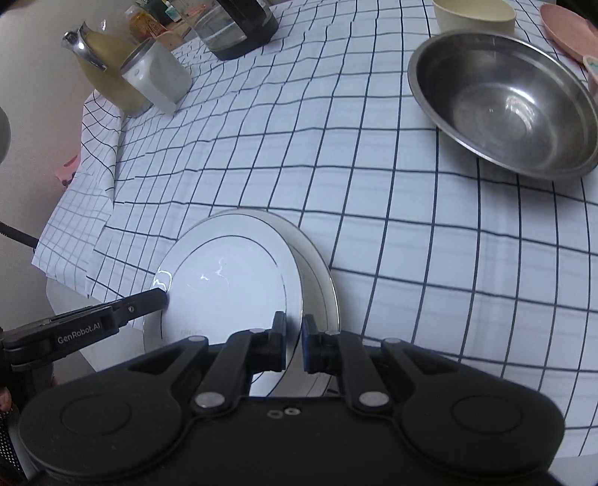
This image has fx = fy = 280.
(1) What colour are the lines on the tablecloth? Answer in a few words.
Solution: Black or dark grey
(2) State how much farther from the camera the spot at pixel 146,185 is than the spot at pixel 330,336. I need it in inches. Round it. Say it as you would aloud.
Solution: Twelve inches.
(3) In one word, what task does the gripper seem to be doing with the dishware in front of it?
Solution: Stacking
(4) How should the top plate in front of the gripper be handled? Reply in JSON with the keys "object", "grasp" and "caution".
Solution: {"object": "top plate", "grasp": "pinch the rim between the gripper fingers", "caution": "grip firmly but gently and lift slowly, as it may chip or slip"}
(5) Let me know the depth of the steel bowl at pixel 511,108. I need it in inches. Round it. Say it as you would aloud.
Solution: Seven inches.
